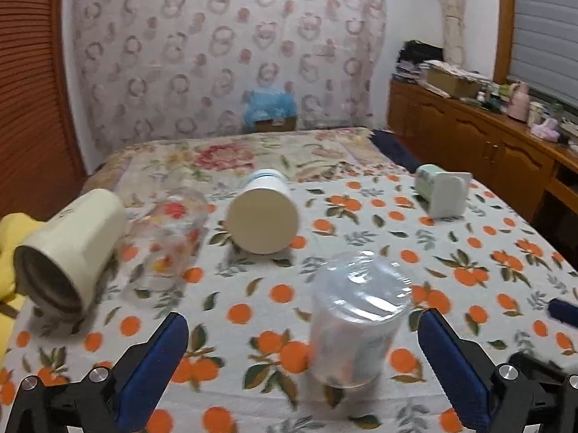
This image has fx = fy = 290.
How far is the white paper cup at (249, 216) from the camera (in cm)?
27.8
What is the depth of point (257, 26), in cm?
160.6
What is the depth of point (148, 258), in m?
0.273
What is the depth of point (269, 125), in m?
1.846
